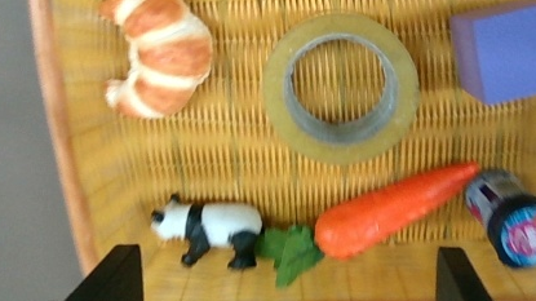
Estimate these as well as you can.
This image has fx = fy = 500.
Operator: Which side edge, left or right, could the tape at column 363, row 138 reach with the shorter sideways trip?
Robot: right
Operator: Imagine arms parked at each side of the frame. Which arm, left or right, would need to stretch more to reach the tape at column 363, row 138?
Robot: left
